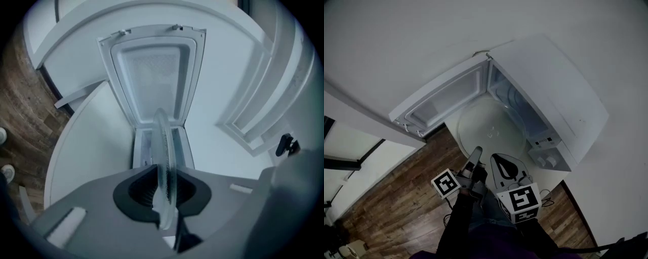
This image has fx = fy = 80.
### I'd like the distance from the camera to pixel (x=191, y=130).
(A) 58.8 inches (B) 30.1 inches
B

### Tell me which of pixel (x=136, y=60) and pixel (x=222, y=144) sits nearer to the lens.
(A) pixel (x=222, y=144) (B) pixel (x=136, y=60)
B

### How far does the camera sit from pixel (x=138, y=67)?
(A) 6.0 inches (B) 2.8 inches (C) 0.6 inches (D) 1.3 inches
A

